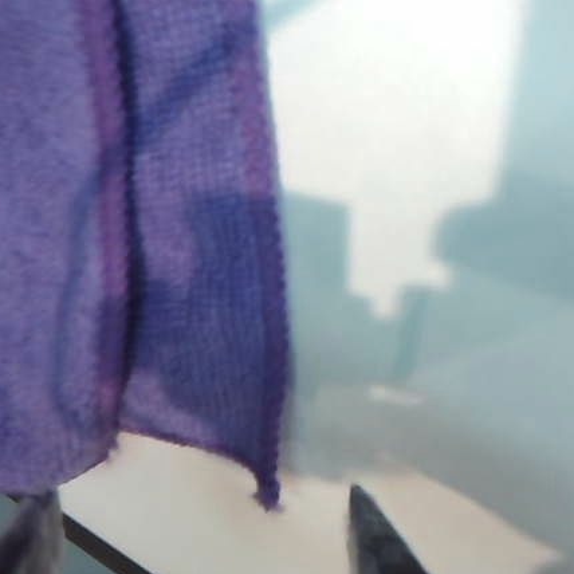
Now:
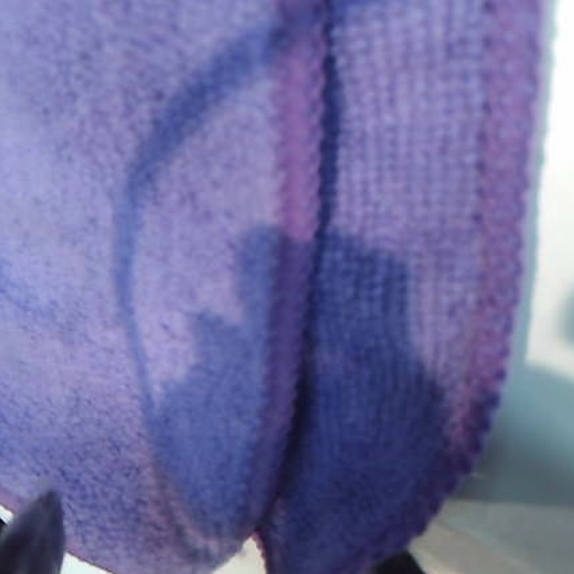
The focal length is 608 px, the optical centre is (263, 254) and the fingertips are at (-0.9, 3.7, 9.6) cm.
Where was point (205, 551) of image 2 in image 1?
[68, 443]
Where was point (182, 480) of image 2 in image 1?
[41, 385]
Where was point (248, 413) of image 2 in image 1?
[91, 309]
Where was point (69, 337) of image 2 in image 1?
out of view
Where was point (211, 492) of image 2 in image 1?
[66, 385]
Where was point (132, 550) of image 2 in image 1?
[2, 460]
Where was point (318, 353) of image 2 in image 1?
[143, 247]
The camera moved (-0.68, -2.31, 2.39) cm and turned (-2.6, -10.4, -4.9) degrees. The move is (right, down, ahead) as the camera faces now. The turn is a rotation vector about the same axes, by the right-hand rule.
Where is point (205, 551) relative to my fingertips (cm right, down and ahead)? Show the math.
Match in image 1: (68, 443)
Lens distortion: small
Without the rotation = (68, 443) rotated by (2.6, 10.4, 4.9) degrees = (172, 394)
Parallax in y = 394 - 551 = -157 px
Pixels from centre = 394 - 254 = 140 px
Depth = (focal length * move down - pixels from centre * move ahead) / parallax = (608 * (-2.31) - 140 * 2.39) / (-157) = (-1404.48 - 334.6) / (-157) = -1739.08 / (-157) = 11.1 cm
Right of the camera = (x - centre x) * depth / focal length = (205 - 263) * 11.1 / 608 = -1.1 cm
Down from the camera = (y - centre y) * depth / focal length = (551 - 254) * 11.1 / 608 = 5.4 cm
Offset = (right, down, depth) - fingertips = (-1.1, 5.4, 11.1) - (-0.9, 3.7, 9.6) = (-0.2, 1.7, 1.5) cm
Between the fingers? no
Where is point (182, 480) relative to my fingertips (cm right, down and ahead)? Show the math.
Match in image 1: (41, 385)
Lens distortion: small
Without the rotation = (41, 385) rotated by (2.6, 10.4, 4.9) degrees = (152, 337)
Parallax in y = 337 - 480 = -143 px
Pixels from centre = 337 - 254 = 83 px
Depth = (focal length * move down - pixels from centre * move ahead) / parallax = (608 * (-2.31) - 83 * 2.39) / (-143) = (-1404.48 - 198.37) / (-143) = -1602.85 / (-143) = 11.2 cm
Right of the camera = (x - centre x) * depth / focal length = (182 - 263) * 11.2 / 608 = -1.5 cm
Down from the camera = (y - centre y) * depth / focal length = (480 - 254) * 11.2 / 608 = 4.2 cm
Offset = (right, down, depth) - fingertips = (-1.5, 4.2, 11.2) - (-0.9, 3.7, 9.6) = (-0.6, 0.5, 1.6) cm
Between the fingers? maybe
